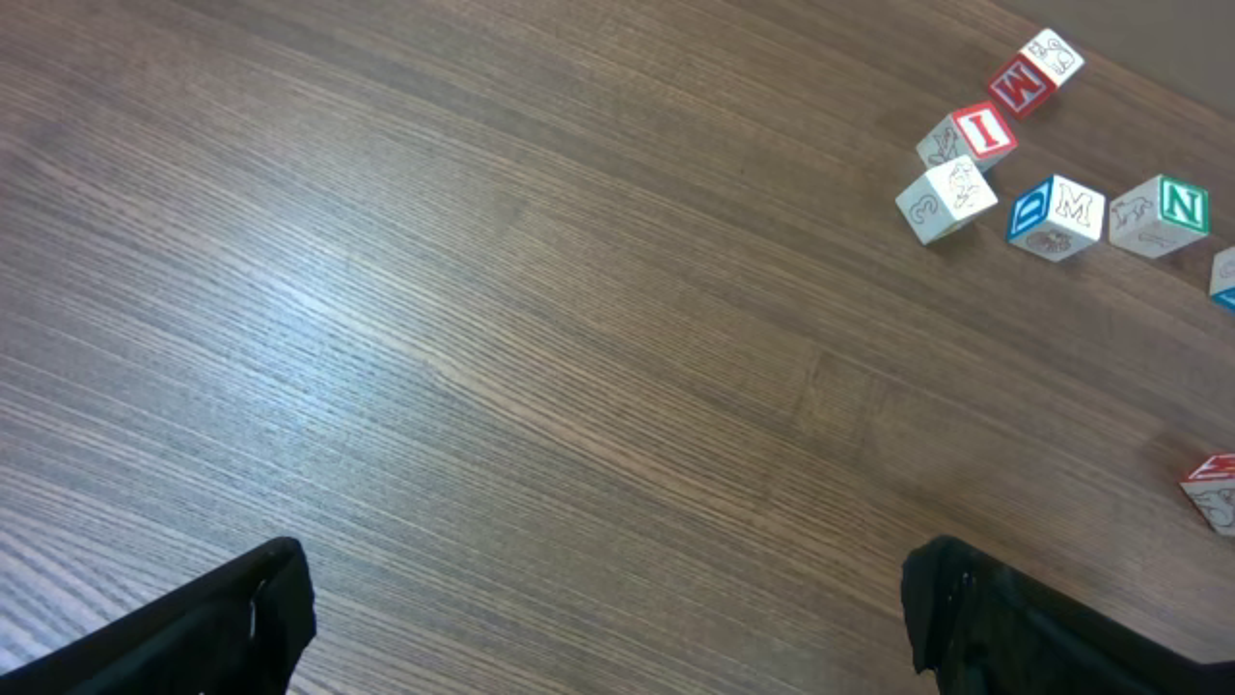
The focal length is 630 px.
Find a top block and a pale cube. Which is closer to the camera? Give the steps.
Top block: pixel (1048, 60), depth: about 35.4 cm
Pale cube: pixel (946, 199), depth: about 31.5 cm
Compare the depths: 31.5 < 35.4
Closer: pale cube
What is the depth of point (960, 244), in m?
0.344
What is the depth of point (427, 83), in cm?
32.3
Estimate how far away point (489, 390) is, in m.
0.281
